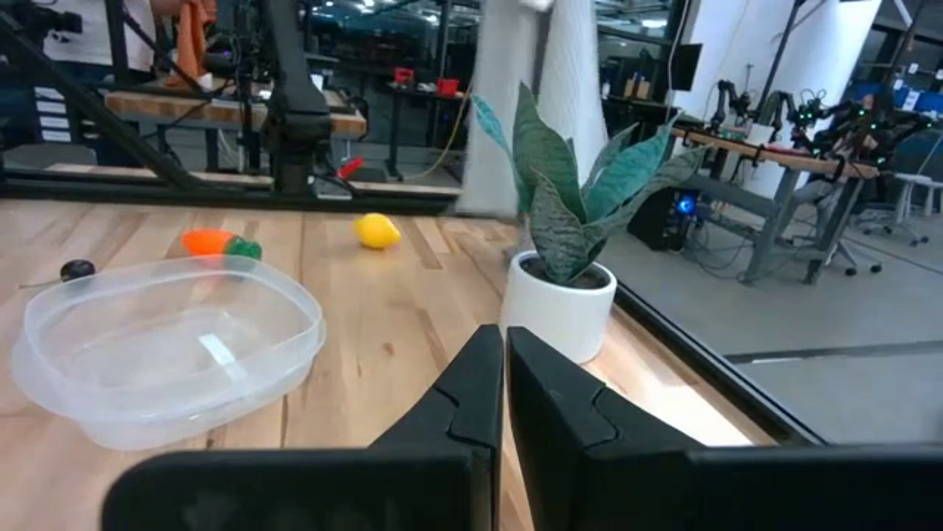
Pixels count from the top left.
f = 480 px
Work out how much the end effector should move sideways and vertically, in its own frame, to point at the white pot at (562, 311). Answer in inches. right by 2.7 inches / down by 5.1 inches
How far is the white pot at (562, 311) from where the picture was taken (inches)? 16.3 inches
